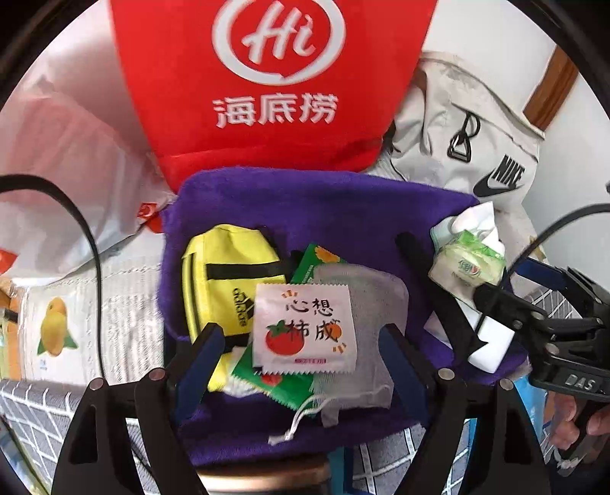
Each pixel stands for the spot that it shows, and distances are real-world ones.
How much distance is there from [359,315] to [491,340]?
12.3 centimetres

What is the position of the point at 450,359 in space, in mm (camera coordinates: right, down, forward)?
(139, 89, 172)

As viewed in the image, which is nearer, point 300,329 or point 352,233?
point 300,329

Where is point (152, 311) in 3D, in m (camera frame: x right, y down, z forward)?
(-0.126, 0.040, 0.167)

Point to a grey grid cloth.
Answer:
[33, 411]

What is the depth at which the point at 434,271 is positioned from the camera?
0.157m

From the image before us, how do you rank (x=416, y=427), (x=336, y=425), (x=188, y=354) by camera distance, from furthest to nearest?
(x=416, y=427) > (x=336, y=425) > (x=188, y=354)

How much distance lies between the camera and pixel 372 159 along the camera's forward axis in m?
0.229

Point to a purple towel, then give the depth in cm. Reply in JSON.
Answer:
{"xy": [324, 206], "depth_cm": 21.5}

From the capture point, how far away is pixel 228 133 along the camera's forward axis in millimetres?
165

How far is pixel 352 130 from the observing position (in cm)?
18.4

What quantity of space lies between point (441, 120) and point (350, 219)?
0.162 metres

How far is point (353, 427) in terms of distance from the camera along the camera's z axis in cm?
12.1

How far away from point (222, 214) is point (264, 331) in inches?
4.40

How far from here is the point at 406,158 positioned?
0.245 meters

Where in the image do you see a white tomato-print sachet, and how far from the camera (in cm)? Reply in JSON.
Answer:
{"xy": [305, 330], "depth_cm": 13.8}

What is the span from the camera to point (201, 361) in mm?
81

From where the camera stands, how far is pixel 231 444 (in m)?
0.100

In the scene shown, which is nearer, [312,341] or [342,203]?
[312,341]

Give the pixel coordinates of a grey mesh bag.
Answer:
(366,300)

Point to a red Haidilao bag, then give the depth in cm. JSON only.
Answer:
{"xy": [274, 83], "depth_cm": 13.0}

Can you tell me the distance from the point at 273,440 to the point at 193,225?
0.536ft
